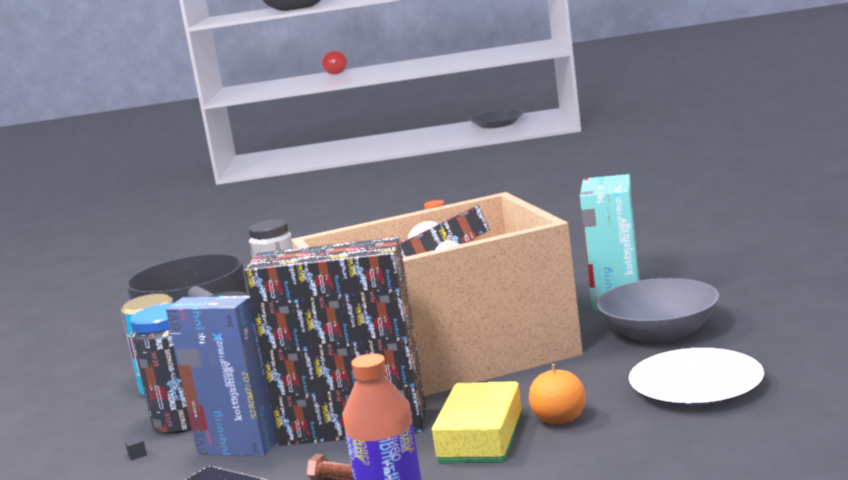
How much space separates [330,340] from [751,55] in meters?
2.54

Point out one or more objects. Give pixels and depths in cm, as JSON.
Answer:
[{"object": "plate", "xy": [696, 375], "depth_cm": 127.5}, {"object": "block", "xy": [135, 448], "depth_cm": 128.1}]

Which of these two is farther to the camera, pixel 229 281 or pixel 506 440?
pixel 229 281

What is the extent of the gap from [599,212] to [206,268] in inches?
24.63

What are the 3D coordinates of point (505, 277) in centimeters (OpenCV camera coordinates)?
(9.7, 4.5, 133.5)

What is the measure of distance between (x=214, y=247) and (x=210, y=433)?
91.9cm

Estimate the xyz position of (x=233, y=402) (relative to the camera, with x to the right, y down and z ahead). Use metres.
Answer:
(-0.209, 0.178, 1.233)

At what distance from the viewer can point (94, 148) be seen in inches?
137.83

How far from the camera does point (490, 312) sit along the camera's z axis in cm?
134.0

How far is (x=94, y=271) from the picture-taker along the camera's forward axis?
2095mm

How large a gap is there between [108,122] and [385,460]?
10.676 feet

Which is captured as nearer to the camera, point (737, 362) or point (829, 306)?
point (737, 362)

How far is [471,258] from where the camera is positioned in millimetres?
1316

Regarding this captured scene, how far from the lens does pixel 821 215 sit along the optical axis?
1.79 meters

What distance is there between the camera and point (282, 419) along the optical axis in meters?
1.25

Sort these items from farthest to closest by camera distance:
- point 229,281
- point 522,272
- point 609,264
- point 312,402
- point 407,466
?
point 229,281 > point 609,264 > point 522,272 > point 312,402 > point 407,466

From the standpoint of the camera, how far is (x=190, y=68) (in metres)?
4.30

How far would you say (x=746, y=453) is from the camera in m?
1.10
